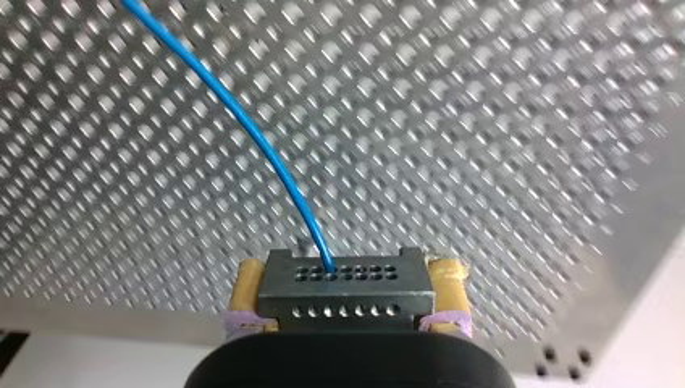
The range from the camera to point (545,94) is 0.263 metres.
The 3D distance between point (595,156) and point (545,94) comes to 0.054 metres.
The camera is separated from point (378,130) by 0.291 metres.
Point (532,29) has a depth from the camera of 0.241 metres.
The direct distance between point (598,316) and point (378,130) works out to 0.241 metres.
